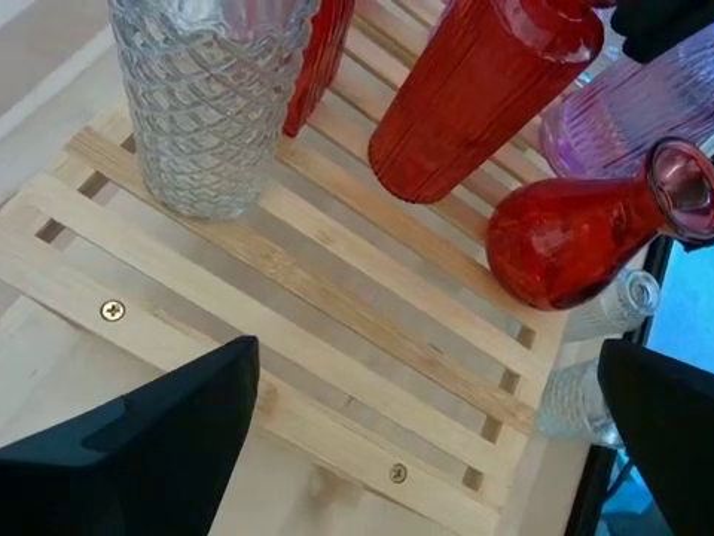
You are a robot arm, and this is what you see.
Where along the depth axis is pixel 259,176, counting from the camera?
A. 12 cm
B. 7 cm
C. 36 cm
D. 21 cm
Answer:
D
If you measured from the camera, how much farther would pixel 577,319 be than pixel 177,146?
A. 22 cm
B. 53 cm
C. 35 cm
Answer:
A
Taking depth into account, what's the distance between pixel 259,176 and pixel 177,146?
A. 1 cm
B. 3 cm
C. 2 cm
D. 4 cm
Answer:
D
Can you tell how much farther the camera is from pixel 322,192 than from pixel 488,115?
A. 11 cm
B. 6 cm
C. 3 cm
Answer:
B
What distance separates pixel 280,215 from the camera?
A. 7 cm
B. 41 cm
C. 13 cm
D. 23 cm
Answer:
D
